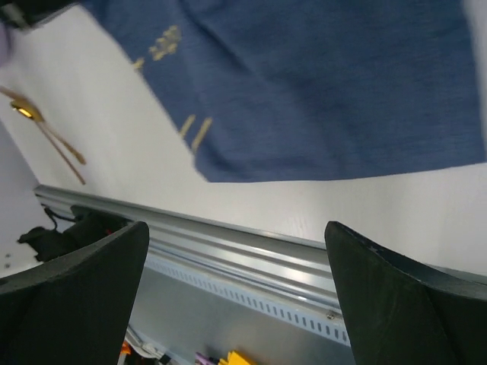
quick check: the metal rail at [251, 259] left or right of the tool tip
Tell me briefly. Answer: Right.
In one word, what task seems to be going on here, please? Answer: Folding
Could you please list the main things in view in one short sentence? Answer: A dark blue cloth on a white table, a metal rail along the table's edge, two dark gripper fingers and a golden utensil-like item.
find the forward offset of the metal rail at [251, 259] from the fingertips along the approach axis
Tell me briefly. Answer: About 9.4 cm.
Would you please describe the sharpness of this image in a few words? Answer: Somewhat blurry and soft.
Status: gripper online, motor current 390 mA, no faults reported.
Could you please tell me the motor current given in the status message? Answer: It is 390 mA.
